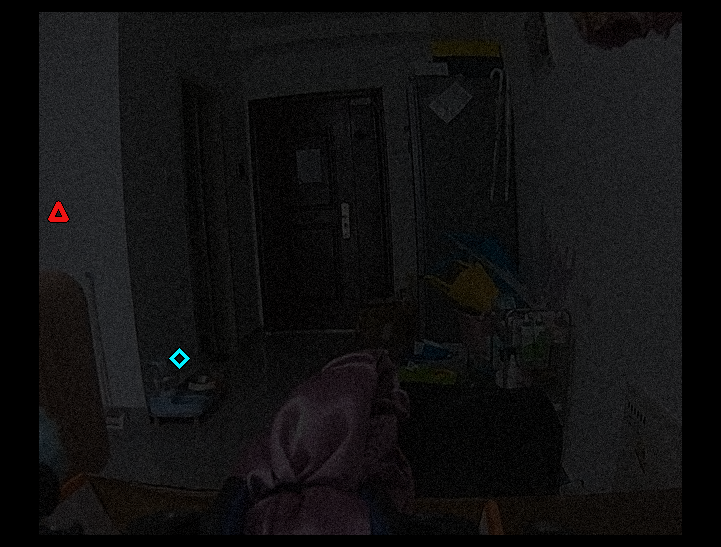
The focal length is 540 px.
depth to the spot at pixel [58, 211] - 2.58 m
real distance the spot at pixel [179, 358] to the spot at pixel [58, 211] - 1.19 m
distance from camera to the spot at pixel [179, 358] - 3.19 m
